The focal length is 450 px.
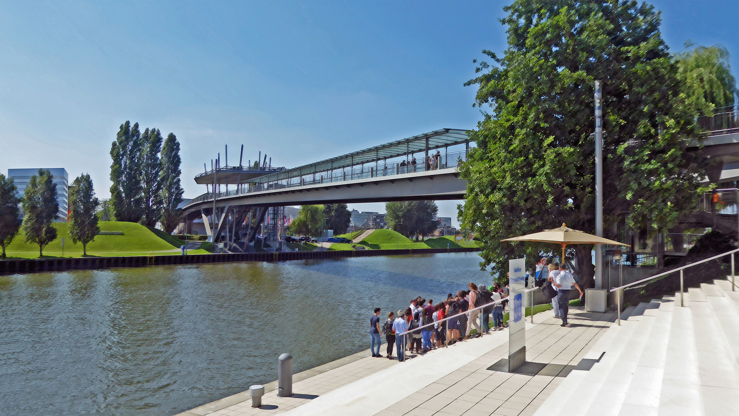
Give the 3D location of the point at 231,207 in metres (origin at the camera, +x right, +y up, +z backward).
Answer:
(-24.28, 0.10, -79.81)

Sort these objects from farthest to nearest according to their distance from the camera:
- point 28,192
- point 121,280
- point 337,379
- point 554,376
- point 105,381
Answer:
1. point 28,192
2. point 121,280
3. point 105,381
4. point 337,379
5. point 554,376

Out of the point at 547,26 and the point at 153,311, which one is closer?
the point at 547,26

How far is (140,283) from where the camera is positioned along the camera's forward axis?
1576 inches

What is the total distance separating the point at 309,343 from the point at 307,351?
4.59 ft

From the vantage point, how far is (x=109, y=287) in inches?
1457

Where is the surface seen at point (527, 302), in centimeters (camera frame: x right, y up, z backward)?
(469, -281, -1345)

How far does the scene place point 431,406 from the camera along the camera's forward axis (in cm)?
731

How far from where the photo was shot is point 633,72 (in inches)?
655

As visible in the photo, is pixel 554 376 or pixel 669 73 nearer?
pixel 554 376

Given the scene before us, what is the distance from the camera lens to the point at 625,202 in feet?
54.7

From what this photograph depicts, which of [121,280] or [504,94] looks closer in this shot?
[504,94]

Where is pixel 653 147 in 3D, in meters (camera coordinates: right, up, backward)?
(9.83, 2.09, -15.65)

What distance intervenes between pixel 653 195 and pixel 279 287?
30.6 metres

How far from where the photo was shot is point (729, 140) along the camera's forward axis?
665 inches

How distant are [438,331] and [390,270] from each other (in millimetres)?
44735

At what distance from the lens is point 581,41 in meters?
17.0

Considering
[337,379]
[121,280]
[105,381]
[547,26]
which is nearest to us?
[337,379]

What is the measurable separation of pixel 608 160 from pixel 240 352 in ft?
52.0

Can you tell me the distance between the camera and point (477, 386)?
818 centimetres

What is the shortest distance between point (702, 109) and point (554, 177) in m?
6.05

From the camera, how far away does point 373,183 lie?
4000cm

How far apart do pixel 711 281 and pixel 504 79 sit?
1090 cm
